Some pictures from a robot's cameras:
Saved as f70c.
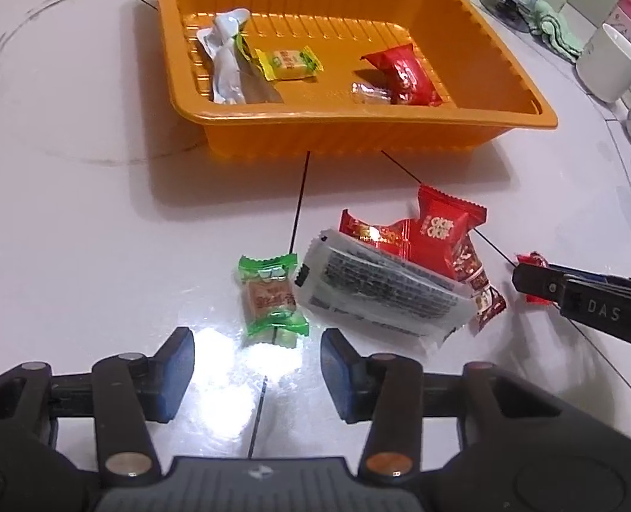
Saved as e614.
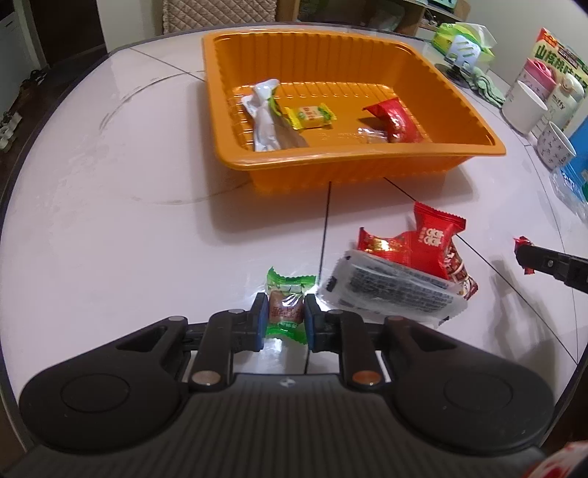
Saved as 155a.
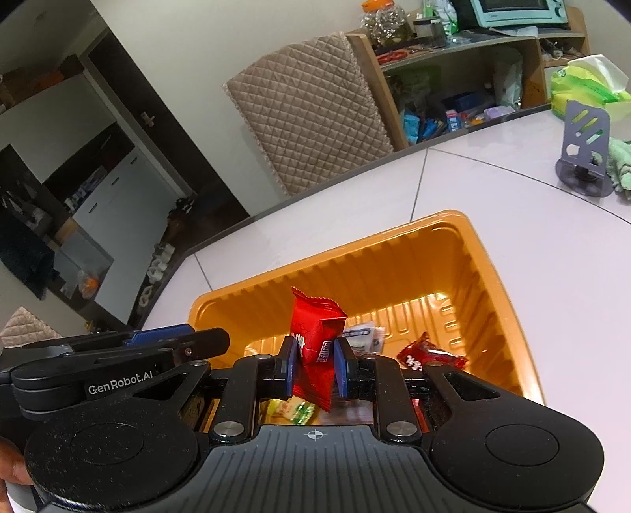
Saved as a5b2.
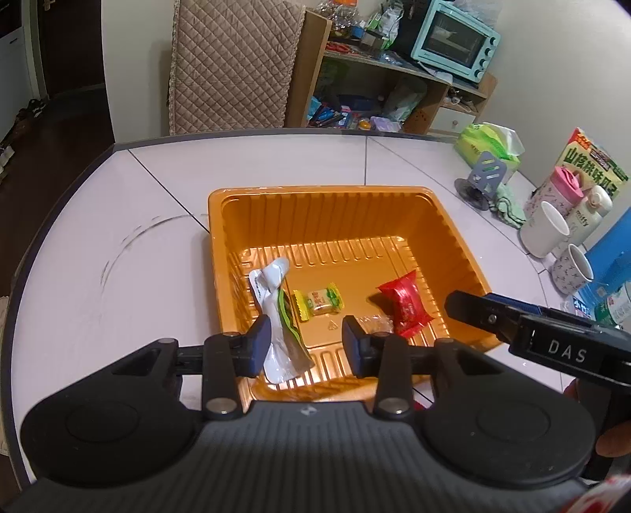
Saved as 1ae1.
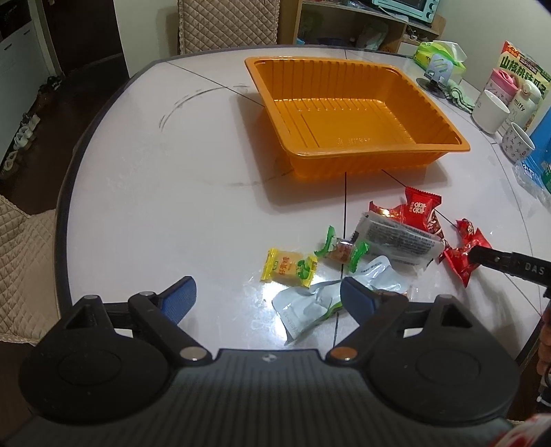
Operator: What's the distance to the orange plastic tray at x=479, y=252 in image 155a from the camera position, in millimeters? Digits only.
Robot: 181
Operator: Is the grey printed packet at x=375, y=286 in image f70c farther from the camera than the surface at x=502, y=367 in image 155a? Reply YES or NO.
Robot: YES
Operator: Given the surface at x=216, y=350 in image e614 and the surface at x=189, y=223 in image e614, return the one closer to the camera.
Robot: surface at x=216, y=350 in image e614
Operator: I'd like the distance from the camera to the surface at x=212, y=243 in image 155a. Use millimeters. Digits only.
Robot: 506
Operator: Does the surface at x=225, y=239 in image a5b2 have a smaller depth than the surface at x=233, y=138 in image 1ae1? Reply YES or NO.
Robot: YES
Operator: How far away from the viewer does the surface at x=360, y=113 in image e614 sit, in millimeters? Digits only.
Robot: 287
